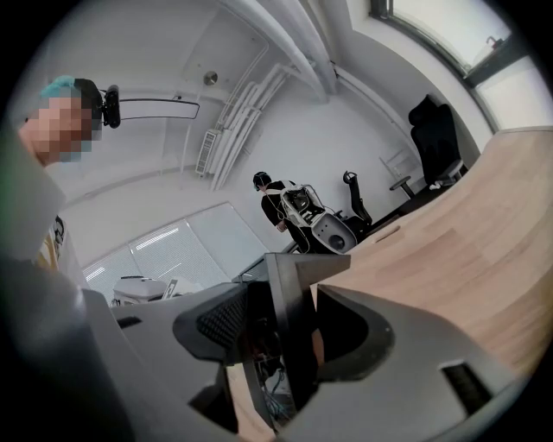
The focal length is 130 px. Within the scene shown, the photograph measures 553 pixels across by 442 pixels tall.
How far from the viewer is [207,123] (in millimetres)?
1925

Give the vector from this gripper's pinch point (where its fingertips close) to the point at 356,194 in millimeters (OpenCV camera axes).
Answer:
(952, -381, 1347)

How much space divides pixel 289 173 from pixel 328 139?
0.848 metres

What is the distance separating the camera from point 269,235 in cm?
287.4

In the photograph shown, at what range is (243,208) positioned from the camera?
3015mm

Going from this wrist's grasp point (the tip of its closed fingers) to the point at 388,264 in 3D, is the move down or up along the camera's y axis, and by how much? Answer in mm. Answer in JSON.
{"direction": "down", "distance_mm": 69}

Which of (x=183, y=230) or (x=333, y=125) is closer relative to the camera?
(x=333, y=125)

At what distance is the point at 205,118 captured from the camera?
1797mm

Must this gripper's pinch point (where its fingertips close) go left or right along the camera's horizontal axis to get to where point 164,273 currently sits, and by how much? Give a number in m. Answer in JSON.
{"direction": "left", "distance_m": 1.657}

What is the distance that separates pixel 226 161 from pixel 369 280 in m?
2.745

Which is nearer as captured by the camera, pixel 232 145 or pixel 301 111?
pixel 301 111

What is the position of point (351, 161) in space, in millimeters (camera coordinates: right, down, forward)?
(1036, -859, 1653)

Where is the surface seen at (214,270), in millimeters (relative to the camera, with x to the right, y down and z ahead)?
(-1065, 815, 1959)

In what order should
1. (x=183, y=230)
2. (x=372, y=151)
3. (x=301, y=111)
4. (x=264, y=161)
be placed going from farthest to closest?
1. (x=264, y=161)
2. (x=183, y=230)
3. (x=301, y=111)
4. (x=372, y=151)

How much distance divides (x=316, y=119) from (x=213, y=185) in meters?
2.326

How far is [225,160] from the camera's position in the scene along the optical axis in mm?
2267

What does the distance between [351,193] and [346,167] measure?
39.9 centimetres

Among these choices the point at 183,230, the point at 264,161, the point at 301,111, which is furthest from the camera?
the point at 264,161

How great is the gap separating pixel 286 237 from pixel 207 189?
80.74 inches

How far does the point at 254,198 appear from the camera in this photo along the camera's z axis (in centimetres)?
276.6

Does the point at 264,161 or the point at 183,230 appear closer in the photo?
the point at 183,230

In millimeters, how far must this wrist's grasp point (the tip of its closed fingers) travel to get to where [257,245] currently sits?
2740

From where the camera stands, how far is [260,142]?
2.272 metres

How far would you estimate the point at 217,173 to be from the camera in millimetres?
2423

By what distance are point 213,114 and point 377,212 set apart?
10.551 ft

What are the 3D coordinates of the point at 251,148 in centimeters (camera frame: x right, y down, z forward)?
(-55.0, -147.5, 239.7)

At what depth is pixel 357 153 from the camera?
156.7 cm
